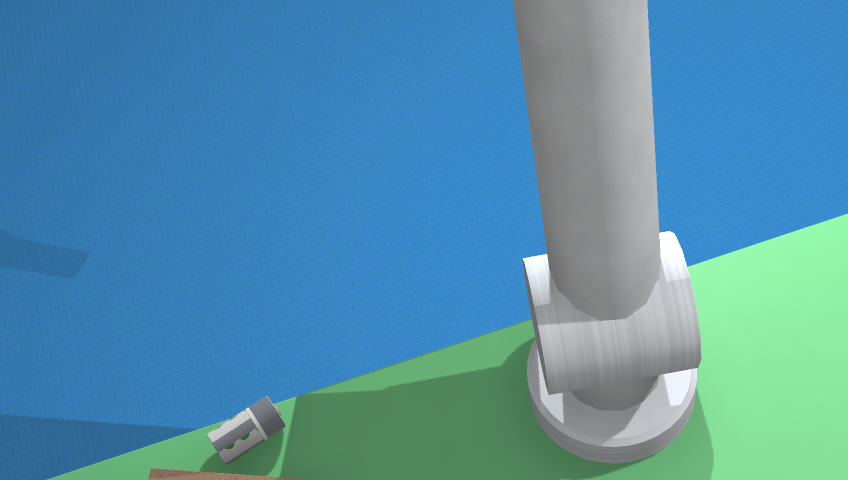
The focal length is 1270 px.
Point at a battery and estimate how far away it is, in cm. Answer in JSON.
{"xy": [246, 430], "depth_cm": 89.0}
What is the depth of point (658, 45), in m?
1.893
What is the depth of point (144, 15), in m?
2.077
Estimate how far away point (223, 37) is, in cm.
202.5
